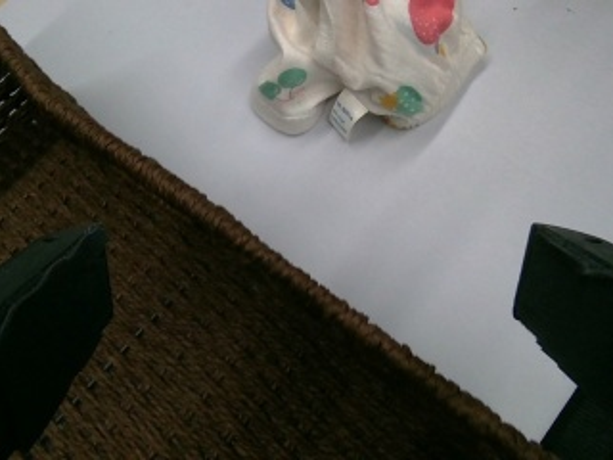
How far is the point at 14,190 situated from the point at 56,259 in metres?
0.25

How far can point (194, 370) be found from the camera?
0.730ft

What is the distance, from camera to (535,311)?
8.8 cm

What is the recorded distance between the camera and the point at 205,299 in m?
0.24

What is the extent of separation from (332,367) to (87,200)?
186 millimetres

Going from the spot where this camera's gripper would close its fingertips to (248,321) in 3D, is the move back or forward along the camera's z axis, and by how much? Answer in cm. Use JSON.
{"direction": "forward", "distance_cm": 11.8}

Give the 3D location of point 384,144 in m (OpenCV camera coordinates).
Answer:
(0.048, -0.054, 0.266)

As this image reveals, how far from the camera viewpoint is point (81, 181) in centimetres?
26.7

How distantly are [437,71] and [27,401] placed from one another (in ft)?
0.83

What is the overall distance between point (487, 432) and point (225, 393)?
0.15 metres

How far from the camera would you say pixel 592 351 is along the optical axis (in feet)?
0.25

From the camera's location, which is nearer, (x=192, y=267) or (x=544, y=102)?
(x=192, y=267)

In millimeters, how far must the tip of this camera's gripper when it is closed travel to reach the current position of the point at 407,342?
135

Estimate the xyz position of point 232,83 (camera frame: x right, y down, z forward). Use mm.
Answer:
(-52, -103, 291)

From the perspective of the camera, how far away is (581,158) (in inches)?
9.99

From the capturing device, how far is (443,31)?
241 mm

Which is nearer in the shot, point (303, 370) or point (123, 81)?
point (303, 370)

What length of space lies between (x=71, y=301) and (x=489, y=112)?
0.872ft

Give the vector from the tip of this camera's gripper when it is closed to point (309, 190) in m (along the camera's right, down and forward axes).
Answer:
(-0.002, -0.026, 0.146)

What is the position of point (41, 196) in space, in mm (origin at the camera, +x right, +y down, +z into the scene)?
(-177, -22, 266)

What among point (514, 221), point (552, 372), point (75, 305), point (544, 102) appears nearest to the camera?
point (75, 305)

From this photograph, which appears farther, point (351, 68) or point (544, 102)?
point (544, 102)

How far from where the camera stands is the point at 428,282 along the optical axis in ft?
0.77

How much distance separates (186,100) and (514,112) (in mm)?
216

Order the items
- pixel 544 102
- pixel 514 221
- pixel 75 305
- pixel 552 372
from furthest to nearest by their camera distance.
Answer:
pixel 544 102
pixel 514 221
pixel 552 372
pixel 75 305

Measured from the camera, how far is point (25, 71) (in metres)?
0.15

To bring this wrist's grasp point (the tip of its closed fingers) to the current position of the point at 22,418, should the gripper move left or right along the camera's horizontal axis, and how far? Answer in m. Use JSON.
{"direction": "left", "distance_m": 0.047}
